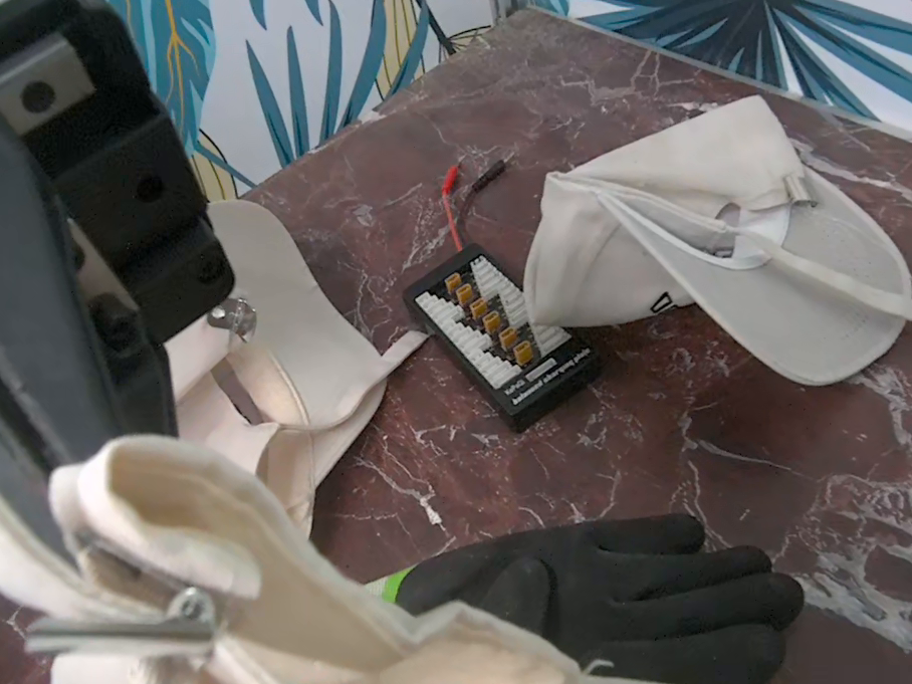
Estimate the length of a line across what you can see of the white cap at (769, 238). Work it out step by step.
Physical span ≈ 21.9 cm
Edges: (545, 186), (908, 270)
Apparent span = √((908 − 545)² + (270 − 186)²) = 373 px
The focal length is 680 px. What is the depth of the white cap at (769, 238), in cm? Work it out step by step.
Depth = focal length × physical span / apparent span = 680 × 21.9 / 373 = 39.9 cm
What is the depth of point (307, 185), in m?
0.648
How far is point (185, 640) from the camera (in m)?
0.090
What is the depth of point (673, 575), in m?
0.319
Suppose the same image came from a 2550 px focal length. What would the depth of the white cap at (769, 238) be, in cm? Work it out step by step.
Depth = focal length × physical span / apparent span = 2550 × 21.9 / 373 = 149.7 cm
